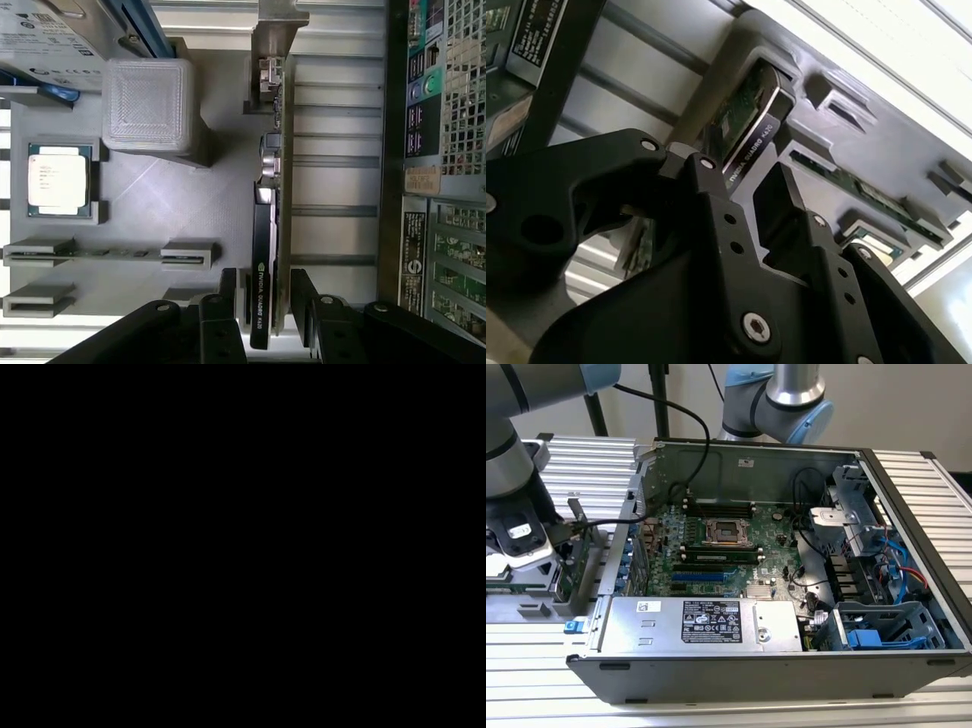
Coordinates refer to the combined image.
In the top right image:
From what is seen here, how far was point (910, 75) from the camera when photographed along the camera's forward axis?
209 millimetres

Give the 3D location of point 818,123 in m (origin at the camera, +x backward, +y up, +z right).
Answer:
(-0.220, 0.038, 0.057)

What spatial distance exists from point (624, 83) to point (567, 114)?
0.149 ft

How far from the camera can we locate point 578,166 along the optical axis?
0.084 metres

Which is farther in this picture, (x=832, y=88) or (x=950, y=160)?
(x=950, y=160)

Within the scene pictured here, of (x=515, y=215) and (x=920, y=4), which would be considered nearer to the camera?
(x=515, y=215)

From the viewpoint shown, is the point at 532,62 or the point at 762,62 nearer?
the point at 762,62

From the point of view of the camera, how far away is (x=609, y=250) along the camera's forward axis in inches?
11.48

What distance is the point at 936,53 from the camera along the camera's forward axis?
0.202 m

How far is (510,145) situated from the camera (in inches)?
7.98

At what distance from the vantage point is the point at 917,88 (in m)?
0.214

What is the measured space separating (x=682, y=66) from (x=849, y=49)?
3.93 inches

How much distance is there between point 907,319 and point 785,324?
0.121 ft

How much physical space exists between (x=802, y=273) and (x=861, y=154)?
0.156 meters

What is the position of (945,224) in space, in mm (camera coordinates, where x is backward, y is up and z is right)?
(-265, -33, 167)

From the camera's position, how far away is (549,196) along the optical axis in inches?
2.81

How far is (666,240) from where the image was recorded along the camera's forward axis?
10.3cm

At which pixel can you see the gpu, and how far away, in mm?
[753, 125], 145 mm
